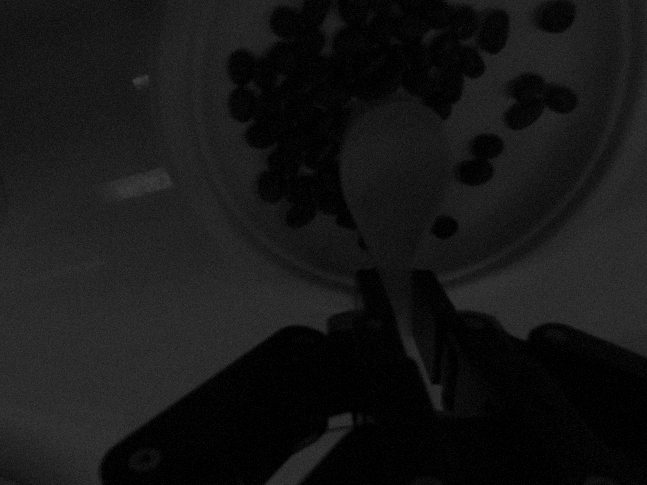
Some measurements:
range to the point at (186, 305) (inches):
8
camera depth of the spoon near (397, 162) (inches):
7
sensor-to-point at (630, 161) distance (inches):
7
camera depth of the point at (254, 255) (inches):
7
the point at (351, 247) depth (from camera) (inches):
8
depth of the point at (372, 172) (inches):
7
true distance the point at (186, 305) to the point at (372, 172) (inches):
4
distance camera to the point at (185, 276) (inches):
7
